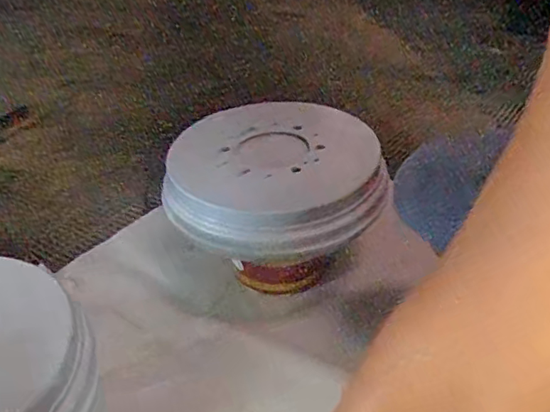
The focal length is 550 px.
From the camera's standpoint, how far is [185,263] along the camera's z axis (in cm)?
88.6

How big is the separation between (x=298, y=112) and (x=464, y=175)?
0.336 m

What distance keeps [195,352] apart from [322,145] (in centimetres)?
33.5

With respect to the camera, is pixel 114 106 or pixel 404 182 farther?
pixel 114 106

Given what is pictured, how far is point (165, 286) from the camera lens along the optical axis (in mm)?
840

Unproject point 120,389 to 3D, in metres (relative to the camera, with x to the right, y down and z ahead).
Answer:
(-0.189, 0.224, 0.668)

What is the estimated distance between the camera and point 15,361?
513 mm

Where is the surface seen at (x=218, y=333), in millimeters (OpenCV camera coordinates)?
(-77, 175, 750)

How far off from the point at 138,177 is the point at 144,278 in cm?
23.0

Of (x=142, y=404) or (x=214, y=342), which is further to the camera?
(x=214, y=342)

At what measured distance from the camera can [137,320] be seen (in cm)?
77.2

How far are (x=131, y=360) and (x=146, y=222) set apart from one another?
336 mm

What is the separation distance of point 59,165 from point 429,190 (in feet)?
2.086

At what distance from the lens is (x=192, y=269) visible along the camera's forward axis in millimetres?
876

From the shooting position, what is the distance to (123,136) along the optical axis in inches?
34.92

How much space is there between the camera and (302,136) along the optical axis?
0.799 metres

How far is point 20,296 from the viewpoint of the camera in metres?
0.587

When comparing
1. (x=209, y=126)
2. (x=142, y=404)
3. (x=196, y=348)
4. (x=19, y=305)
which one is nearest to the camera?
(x=19, y=305)

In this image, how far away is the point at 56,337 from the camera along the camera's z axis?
0.549 metres

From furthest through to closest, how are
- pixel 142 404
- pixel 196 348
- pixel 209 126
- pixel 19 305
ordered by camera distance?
1. pixel 209 126
2. pixel 196 348
3. pixel 142 404
4. pixel 19 305

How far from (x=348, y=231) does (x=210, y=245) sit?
0.177 m

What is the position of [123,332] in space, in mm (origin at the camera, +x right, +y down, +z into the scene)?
(-206, 172, 744)

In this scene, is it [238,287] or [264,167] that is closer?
[264,167]
